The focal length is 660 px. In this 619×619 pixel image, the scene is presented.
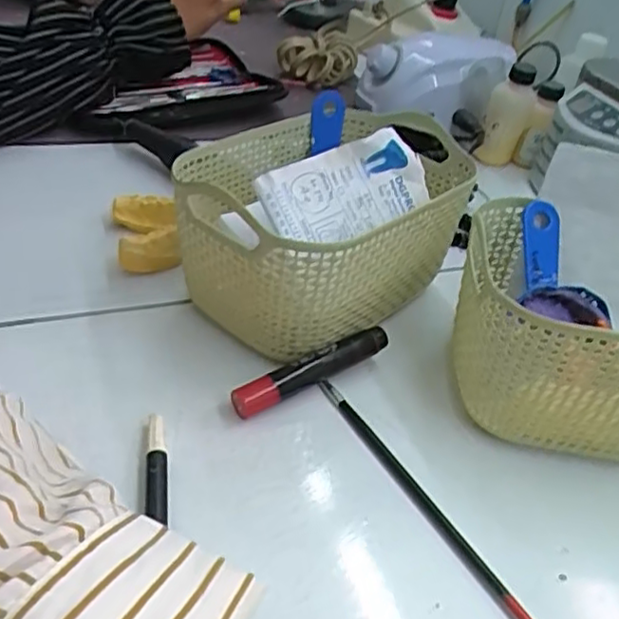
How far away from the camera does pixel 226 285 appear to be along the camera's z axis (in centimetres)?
34.4

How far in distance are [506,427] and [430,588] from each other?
0.292ft

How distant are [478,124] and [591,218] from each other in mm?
254

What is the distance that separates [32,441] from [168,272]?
175 millimetres

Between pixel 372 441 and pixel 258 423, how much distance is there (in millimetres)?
56

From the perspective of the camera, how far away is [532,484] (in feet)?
1.02

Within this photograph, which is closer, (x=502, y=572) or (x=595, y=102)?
(x=502, y=572)

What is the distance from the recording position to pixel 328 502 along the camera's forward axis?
0.957 ft

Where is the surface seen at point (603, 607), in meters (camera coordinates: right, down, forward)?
(0.116, 0.118, 0.263)

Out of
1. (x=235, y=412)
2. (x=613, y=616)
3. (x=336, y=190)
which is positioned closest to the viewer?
(x=613, y=616)

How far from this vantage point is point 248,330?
1.144ft

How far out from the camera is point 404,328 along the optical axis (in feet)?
1.30

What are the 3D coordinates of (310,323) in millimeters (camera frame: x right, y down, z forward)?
(1, 7, 331)

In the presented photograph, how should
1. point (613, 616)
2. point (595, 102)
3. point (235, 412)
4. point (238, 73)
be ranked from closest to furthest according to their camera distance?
point (613, 616) → point (235, 412) → point (595, 102) → point (238, 73)

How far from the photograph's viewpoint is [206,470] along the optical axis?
30.2 cm

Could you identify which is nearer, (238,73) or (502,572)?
(502,572)

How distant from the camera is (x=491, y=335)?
0.30 meters

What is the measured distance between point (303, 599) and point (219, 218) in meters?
0.20

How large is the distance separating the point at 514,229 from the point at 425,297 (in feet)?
0.24

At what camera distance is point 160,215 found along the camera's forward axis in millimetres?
445

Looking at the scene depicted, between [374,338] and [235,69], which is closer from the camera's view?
[374,338]

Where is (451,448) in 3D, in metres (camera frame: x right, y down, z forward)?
(0.070, 0.068, 0.327)

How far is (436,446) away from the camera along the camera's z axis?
0.33 meters
